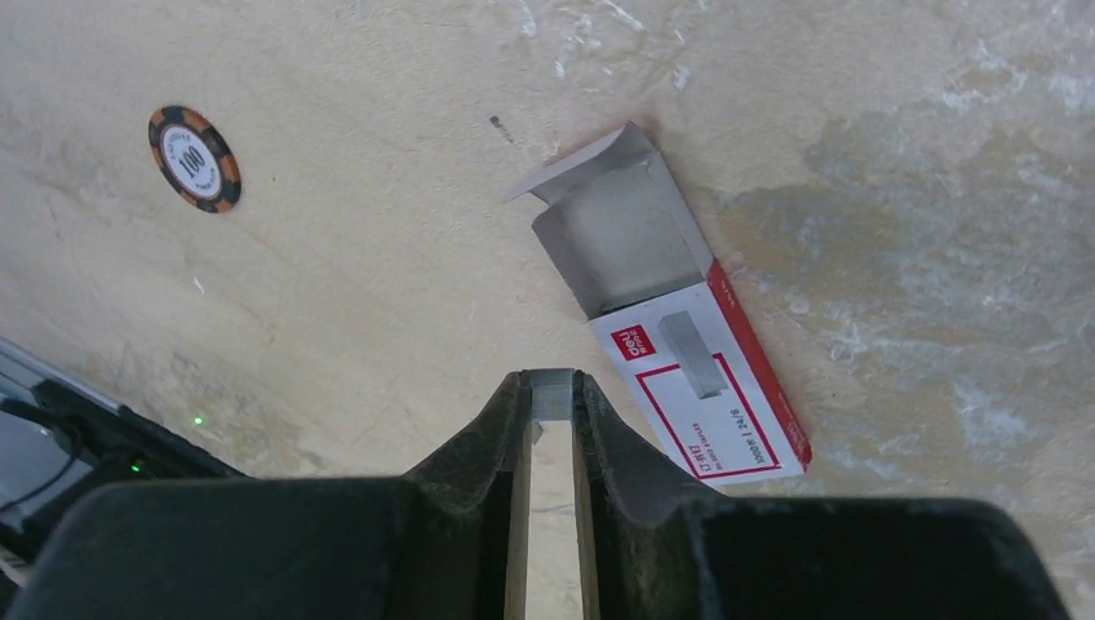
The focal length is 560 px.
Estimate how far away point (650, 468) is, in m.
0.09
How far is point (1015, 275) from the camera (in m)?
0.13
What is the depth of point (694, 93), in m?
0.13
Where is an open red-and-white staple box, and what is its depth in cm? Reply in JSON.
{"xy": [704, 373], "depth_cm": 15.4}
